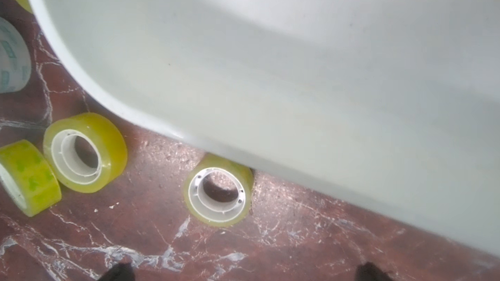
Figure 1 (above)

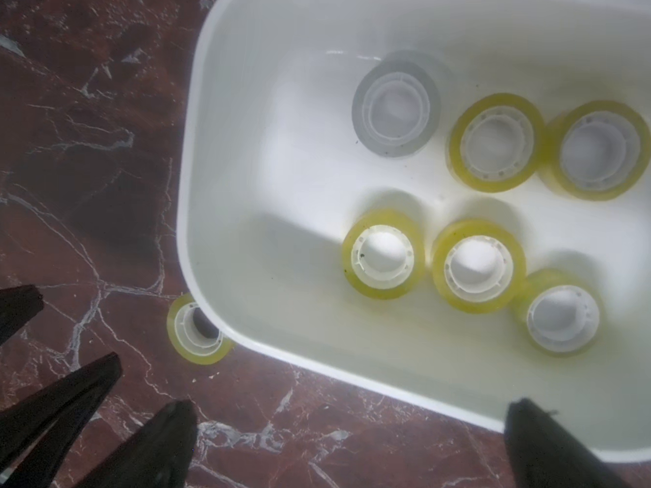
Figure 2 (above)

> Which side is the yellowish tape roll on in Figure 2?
right
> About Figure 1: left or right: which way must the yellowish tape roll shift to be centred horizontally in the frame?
right
